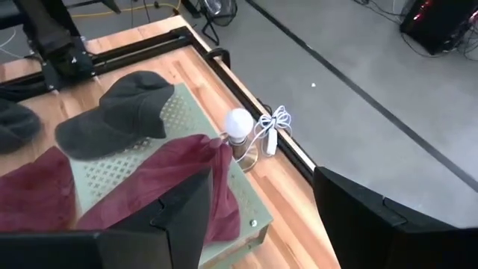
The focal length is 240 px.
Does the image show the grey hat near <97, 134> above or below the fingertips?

above

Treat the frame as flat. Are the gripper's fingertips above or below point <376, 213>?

above

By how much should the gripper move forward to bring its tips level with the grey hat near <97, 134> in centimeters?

26.8

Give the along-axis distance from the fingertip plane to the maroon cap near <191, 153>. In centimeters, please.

16.5

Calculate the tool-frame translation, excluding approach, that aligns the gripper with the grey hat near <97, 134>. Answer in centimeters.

left 24.8, down 8.1

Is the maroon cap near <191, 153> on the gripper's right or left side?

left

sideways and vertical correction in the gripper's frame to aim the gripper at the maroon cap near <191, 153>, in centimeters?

left 7.3, down 6.7

